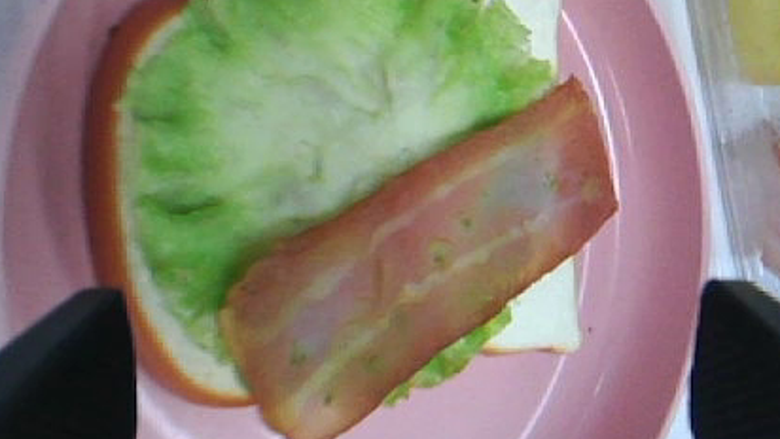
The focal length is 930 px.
1. left or right of the gripper, the bacon strip seen at x=353, y=301?
(1) right
(2) left
(2) left
